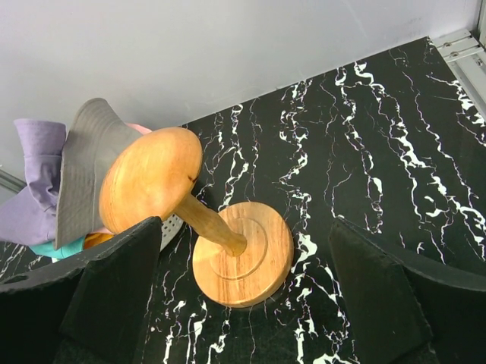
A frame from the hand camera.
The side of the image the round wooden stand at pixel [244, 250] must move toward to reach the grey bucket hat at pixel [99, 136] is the left.
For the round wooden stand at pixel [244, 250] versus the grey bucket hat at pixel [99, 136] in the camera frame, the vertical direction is down.
